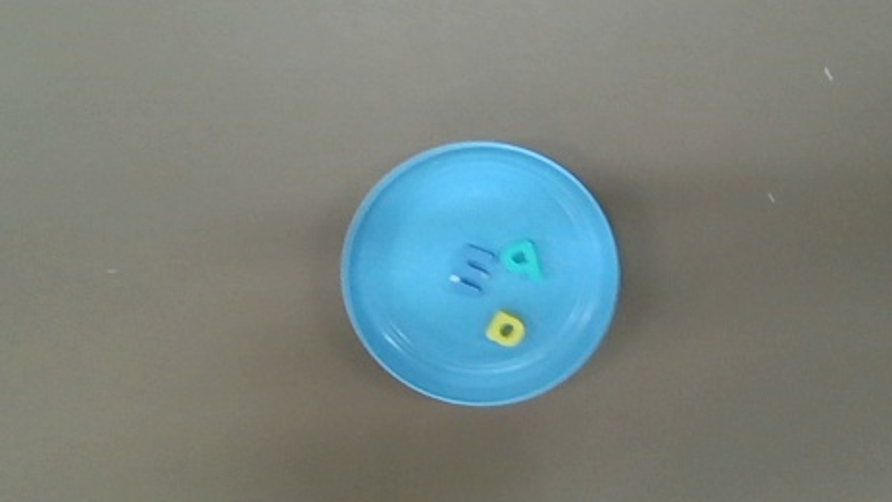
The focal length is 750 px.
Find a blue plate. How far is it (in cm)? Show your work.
Location: (481, 260)
Edge pixels: (343, 274), (618, 274)
Apparent span = 618 - 343 = 275 px
True span ~ 19.7 cm
Distance from the camera = focal length * true span / apparent span = 750 * 19.7 / 275 = 53.7 cm
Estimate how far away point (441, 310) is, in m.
0.559
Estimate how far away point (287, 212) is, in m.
0.550
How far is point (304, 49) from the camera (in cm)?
52.0
